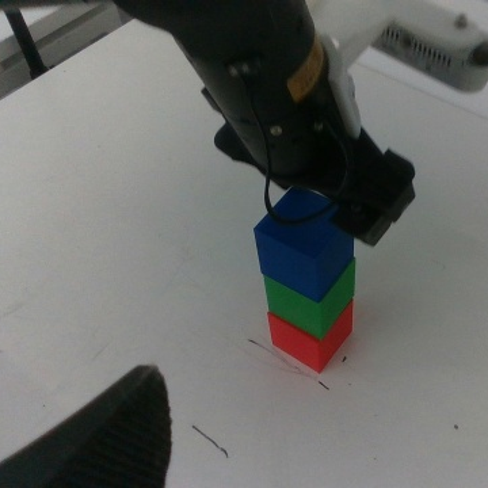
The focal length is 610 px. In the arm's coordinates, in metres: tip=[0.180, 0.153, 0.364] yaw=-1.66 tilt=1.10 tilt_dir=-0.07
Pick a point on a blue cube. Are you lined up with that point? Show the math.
Blue cube: at (301, 254)
Spot straight below the gripper: below the image
Error right in the image ≈ -0.027 m
Error up in the image ≈ 0.202 m
Image right, in the arm's axes = (cos(yaw), sin(yaw)) = (cos(-1.66), sin(-1.66)) = (-0.089, -0.996)
Image up, in the arm's axes = (-sin(yaw), cos(yaw)) = (0.996, -0.089)
Move = error right × image right + error up × image up = -0.027 × (-0.089, -0.996) + 0.202 × (0.996, -0.089) = (0.204, 0.009) m
Target = tip + move = (0.180, 0.153) + (0.204, 0.009) = (0.384, 0.162) m
Length of the move = √(0.204² + 0.009²) = 0.204 m
Lined up (within 0.02 m)? 0.204 ≥ 0.02, so no
